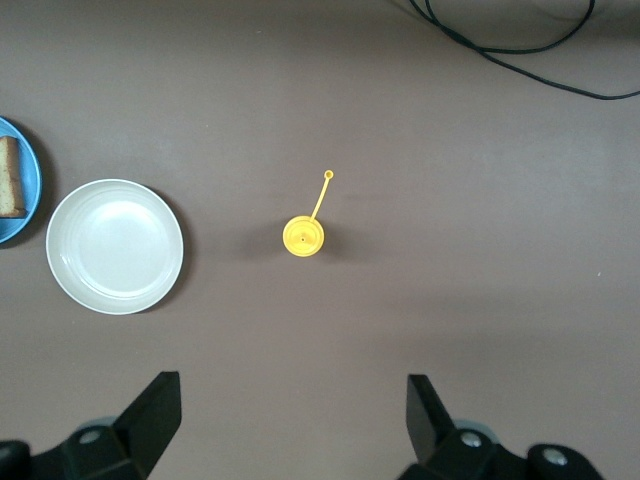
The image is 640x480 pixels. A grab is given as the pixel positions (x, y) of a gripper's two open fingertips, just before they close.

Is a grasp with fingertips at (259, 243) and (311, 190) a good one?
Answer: No

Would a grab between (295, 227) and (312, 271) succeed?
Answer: No

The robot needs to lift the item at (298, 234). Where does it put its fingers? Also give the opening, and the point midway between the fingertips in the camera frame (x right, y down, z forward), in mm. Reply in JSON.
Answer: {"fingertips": [[277, 225], [330, 245]], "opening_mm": 68, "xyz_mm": [-22, -8, 466]}

